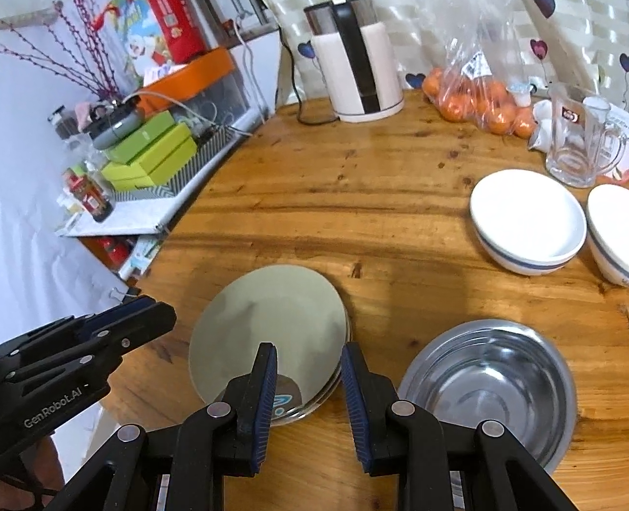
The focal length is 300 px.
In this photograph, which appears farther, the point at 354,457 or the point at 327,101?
the point at 327,101

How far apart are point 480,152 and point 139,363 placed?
0.536 metres

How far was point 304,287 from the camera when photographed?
268mm

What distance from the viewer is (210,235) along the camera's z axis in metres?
0.426

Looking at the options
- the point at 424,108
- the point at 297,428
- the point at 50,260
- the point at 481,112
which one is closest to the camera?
the point at 297,428

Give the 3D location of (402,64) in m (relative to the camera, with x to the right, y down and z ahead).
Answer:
(0.187, -0.407, 0.526)

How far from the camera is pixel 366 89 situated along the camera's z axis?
419mm

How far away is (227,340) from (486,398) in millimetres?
233

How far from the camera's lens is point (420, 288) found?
264 mm

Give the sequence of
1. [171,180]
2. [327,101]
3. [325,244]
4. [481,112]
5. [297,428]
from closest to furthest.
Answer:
[297,428]
[325,244]
[481,112]
[171,180]
[327,101]

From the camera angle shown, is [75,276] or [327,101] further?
[75,276]

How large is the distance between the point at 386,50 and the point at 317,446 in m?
0.575

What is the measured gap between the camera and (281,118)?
655 mm

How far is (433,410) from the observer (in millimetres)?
184

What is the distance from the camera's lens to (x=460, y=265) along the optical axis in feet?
0.869

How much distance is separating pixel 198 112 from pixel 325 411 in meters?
0.723

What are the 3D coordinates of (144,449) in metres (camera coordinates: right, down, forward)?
(-0.044, 0.050, 0.056)

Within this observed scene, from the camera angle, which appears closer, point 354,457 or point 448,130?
point 354,457

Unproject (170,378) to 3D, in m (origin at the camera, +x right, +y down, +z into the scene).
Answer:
(-0.158, 0.134, 0.282)

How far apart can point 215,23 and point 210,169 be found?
1.517ft

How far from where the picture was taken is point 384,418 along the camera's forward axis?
0.074 m

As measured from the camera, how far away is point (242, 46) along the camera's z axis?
0.651 meters

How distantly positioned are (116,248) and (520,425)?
1192 mm
